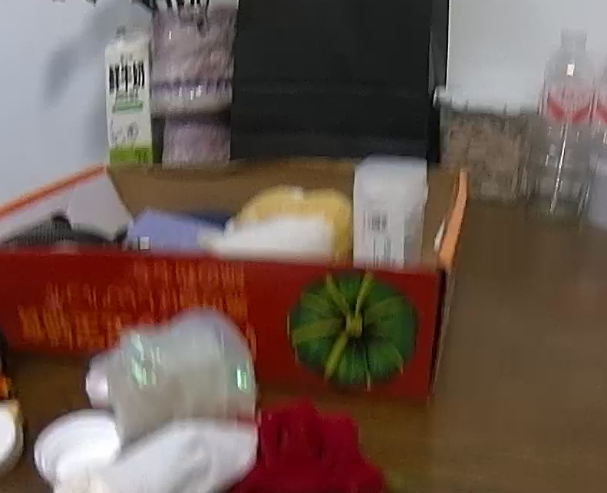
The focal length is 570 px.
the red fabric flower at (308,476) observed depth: 18.2 centimetres.
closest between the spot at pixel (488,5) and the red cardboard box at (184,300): The red cardboard box at (184,300).
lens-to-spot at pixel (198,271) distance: 26.9 centimetres.
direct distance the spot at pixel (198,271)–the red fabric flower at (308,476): 12.0 centimetres.
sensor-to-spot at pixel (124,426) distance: 21.0 centimetres.
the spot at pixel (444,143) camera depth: 65.9 centimetres.
